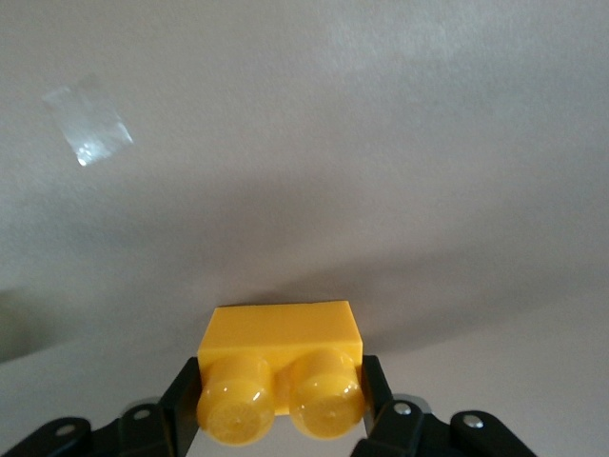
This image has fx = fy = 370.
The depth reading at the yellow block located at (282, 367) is 13.7 centimetres.
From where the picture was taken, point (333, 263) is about 16.8 centimetres away.
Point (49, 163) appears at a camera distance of 15.0 centimetres.
